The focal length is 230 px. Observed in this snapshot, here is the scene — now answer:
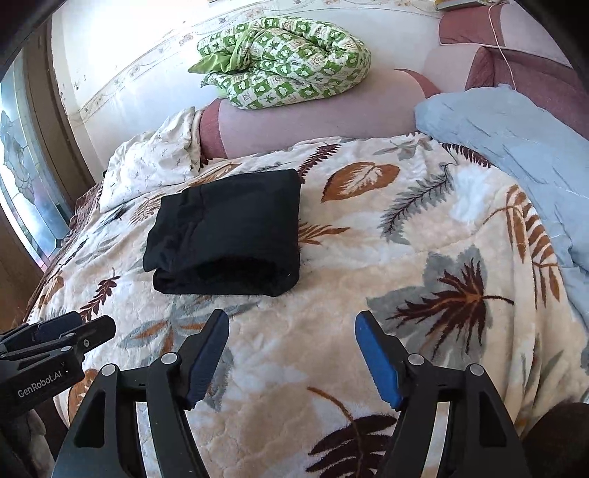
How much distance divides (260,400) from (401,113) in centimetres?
68.6

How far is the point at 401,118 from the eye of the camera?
1.616 ft

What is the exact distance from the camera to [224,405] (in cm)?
13.6

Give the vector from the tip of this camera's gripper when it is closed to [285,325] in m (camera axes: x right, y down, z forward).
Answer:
(-0.005, 0.023, 0.050)

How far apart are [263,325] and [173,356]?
116 millimetres

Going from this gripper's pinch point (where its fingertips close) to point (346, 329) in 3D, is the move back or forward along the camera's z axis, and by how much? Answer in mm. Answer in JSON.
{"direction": "forward", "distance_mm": 38}

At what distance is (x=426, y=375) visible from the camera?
0.061 meters

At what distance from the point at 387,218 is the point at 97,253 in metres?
0.554

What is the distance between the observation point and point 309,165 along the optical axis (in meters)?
0.429

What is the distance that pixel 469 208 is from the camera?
0.224m

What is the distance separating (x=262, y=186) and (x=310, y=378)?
0.204 metres

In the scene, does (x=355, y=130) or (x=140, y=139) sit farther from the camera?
(x=140, y=139)

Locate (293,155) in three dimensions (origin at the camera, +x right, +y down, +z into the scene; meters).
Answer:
(0.005, -0.232, 0.501)

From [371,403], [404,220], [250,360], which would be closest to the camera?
[371,403]

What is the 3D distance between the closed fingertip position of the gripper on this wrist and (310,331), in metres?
0.052

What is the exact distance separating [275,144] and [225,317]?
57.9 cm

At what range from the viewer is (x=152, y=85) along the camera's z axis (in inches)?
25.55

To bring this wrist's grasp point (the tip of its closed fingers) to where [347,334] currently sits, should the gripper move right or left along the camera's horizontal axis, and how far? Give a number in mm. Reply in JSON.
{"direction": "right", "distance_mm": 43}

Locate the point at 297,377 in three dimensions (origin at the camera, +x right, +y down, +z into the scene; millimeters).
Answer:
(4, 89, 145)

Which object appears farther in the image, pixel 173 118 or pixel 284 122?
pixel 173 118

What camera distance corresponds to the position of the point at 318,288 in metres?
0.203

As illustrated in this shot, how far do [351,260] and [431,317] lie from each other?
97mm

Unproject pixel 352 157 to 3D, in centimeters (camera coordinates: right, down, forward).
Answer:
(12.4, -19.3, 41.9)

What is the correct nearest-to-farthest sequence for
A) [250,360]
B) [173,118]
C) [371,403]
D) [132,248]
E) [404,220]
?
[371,403] → [250,360] → [404,220] → [132,248] → [173,118]

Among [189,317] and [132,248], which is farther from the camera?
[132,248]

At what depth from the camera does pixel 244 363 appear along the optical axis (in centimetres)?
16.0

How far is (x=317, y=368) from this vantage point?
0.148 m
